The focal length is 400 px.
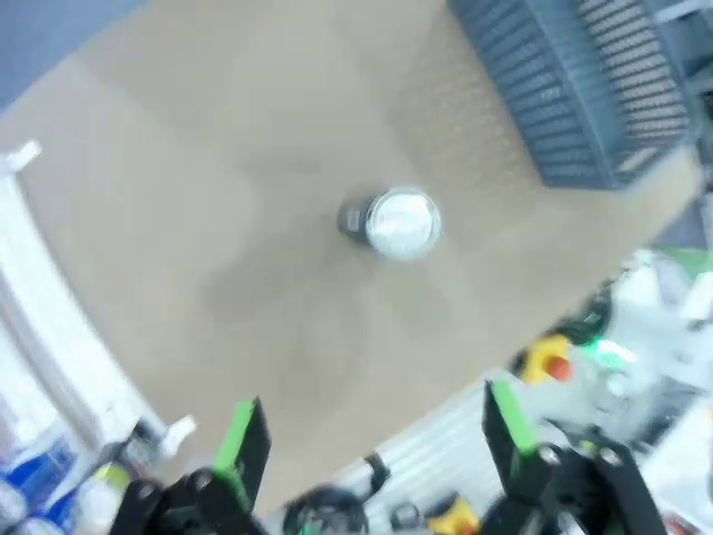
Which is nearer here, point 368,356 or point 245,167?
point 245,167

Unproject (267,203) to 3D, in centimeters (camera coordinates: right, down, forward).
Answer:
(-9.8, -8.6, 39.4)

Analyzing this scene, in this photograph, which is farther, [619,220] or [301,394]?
[619,220]

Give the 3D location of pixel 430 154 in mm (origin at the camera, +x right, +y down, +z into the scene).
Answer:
(73, -149, 426)

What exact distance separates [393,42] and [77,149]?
1.193 feet

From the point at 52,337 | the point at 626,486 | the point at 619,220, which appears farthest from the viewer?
the point at 619,220

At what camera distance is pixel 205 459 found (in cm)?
42.2

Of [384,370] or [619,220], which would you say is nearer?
[384,370]

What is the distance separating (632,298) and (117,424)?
0.89 metres

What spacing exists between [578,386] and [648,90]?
1.871ft

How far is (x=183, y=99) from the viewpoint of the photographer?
1.157ft

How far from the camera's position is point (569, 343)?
0.68 meters

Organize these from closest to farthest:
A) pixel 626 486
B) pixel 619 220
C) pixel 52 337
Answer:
pixel 626 486, pixel 52 337, pixel 619 220

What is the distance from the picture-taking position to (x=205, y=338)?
0.40 m

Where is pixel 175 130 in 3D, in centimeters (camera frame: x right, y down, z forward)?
(-19.2, -16.0, 35.7)

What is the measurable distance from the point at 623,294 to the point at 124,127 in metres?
0.86

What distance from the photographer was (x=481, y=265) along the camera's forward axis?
466 millimetres

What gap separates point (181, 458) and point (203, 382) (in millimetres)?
106

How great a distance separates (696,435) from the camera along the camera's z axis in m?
0.75

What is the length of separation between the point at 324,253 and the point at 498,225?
0.21 meters

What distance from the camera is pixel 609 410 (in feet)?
2.48

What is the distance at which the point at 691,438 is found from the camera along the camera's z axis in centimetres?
74.7

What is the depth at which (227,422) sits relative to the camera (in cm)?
42.2
